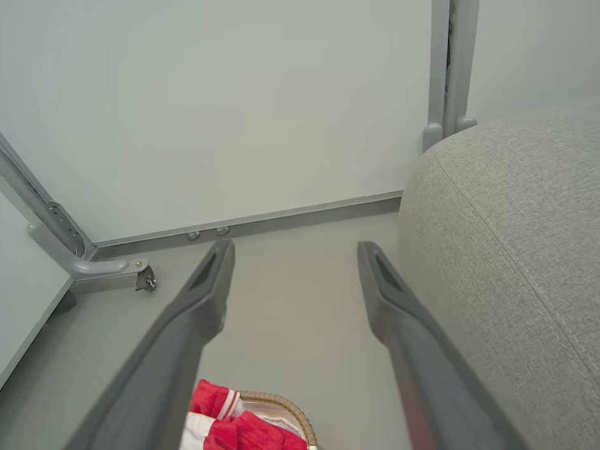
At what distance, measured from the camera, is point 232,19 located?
1.786 ft

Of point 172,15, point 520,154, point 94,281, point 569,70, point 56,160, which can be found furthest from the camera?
point 94,281

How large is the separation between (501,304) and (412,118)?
510 mm

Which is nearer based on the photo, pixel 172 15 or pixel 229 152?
pixel 172 15

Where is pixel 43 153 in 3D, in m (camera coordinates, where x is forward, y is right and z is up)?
(0.699, -0.617, 0.173)

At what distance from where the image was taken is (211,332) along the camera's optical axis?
0.284ft

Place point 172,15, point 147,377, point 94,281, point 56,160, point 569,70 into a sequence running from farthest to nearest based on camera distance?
point 94,281 > point 56,160 > point 569,70 > point 172,15 > point 147,377

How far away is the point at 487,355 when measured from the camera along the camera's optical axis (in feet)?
0.849

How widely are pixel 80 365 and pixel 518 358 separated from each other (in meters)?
0.812

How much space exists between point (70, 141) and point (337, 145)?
2.018ft

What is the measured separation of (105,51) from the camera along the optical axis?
56.6 cm

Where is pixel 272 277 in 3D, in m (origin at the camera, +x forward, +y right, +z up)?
(0.746, -0.067, -0.126)

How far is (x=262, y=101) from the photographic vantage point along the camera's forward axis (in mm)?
640

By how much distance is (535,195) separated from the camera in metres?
0.287

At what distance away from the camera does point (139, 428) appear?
2.07 inches

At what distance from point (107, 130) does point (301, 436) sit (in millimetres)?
704

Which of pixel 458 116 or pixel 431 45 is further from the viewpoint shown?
pixel 458 116

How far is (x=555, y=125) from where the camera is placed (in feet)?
1.157

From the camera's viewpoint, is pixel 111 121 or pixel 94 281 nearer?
pixel 111 121

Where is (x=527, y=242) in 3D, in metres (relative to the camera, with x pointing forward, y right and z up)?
(0.263, 0.188, -0.014)

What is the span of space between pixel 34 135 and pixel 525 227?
92.5 cm

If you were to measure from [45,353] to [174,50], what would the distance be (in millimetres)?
760

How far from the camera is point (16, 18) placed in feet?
1.691
